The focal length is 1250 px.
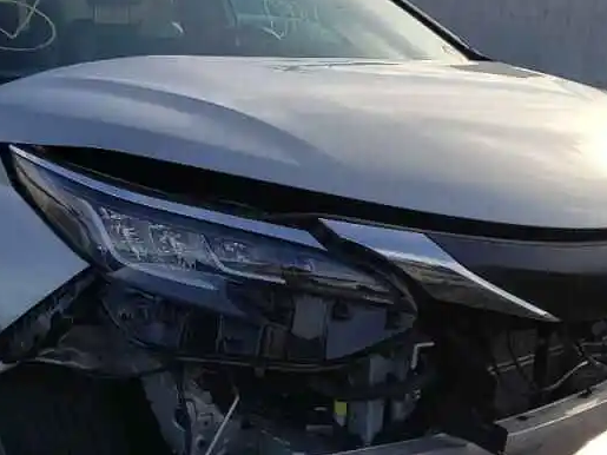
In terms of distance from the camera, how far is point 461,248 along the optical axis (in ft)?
7.79

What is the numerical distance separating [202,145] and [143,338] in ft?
1.30

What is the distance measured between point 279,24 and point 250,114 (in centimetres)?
112

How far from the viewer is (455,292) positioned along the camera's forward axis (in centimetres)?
234

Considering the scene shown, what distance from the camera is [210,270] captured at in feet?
7.61

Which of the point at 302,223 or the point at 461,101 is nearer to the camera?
the point at 302,223

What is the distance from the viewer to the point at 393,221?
93.0 inches

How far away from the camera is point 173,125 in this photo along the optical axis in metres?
2.50

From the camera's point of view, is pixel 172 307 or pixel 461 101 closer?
pixel 172 307

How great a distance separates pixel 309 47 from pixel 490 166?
3.65ft

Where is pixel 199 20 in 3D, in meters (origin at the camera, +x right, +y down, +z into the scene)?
(-0.29, -0.57, 3.45)

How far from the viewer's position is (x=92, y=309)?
2.47 meters

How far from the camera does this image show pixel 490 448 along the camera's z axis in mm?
2386

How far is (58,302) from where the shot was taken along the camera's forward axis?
2.41m

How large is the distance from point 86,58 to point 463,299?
3.96ft

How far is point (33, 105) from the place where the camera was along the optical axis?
2.65m

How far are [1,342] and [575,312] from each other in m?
1.15

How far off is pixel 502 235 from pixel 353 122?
1.29 feet

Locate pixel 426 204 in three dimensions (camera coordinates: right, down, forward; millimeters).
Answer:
(227, -43, 2373)

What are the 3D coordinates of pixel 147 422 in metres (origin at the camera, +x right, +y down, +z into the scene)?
(-0.32, 0.41, 2.57)

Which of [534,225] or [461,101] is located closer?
[534,225]
